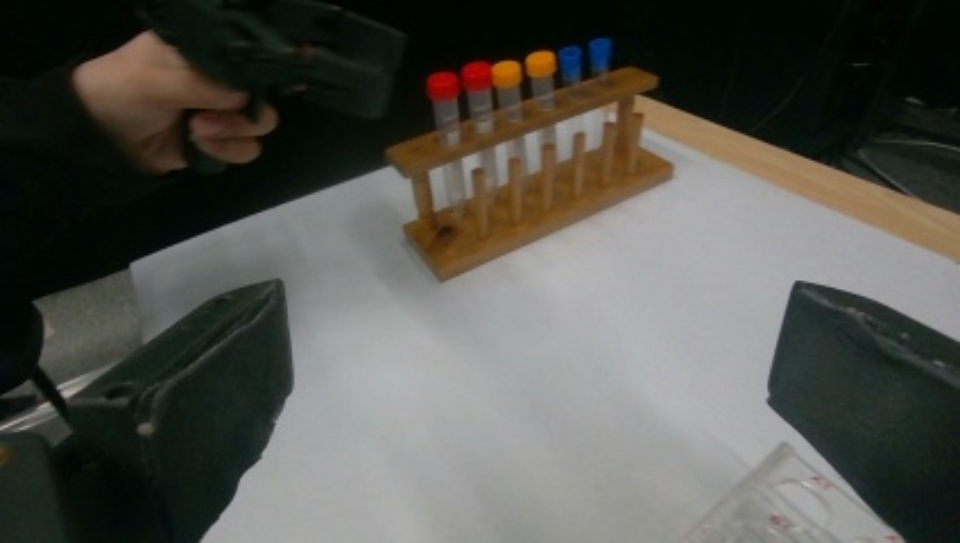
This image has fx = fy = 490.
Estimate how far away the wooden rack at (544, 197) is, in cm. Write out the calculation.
True size: about 19.3 cm
Edges: (419, 212), (638, 138)
Size in the image = sqrt((638 - 419)^2 + (212 - 138)^2) = 231 px
Distance = focal length * true size / size in the image = 490 * 19.3 / 231 = 40.9 cm
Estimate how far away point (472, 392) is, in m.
0.296
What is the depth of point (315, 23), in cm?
28.6
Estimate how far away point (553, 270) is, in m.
0.371
